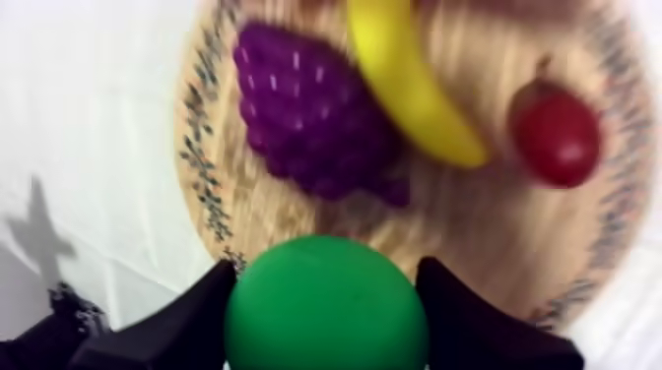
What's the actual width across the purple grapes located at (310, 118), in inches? about 2.5 inches
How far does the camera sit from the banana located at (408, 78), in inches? about 6.7 inches
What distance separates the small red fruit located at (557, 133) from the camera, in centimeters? about 15.3 centimeters
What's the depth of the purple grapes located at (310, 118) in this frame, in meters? about 0.180 meters
